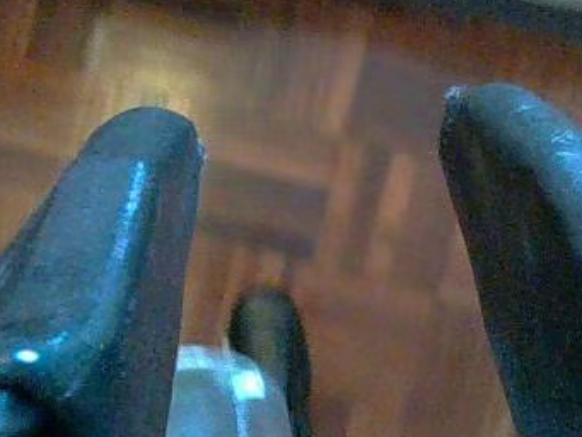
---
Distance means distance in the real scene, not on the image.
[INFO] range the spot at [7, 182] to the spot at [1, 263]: 27.4 inches
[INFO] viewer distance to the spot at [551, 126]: 3.0 inches
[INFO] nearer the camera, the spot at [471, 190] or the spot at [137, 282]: the spot at [137, 282]
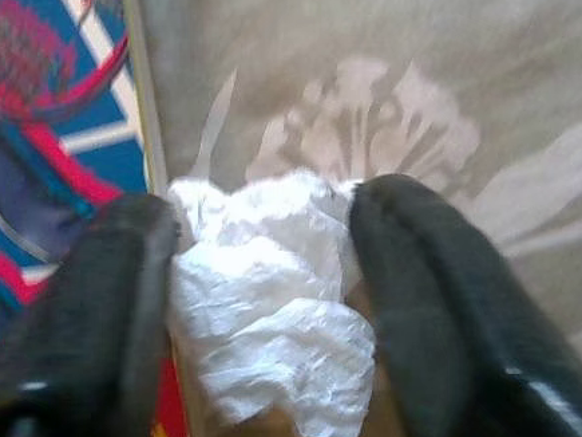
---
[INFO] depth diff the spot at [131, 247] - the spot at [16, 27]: -0.9 inches
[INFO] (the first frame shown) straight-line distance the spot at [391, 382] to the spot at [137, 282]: 25.6 inches
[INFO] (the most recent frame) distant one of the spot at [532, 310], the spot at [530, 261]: the spot at [530, 261]
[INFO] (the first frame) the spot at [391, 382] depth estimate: 27.0 inches
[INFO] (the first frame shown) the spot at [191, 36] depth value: 26.2 inches
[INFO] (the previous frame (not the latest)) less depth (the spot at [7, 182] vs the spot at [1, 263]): the spot at [1, 263]
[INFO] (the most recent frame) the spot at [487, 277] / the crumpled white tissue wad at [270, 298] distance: 1.6 inches
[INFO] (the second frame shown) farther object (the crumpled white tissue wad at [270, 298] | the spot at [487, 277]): the crumpled white tissue wad at [270, 298]
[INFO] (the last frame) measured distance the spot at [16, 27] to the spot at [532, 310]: 4.1 inches
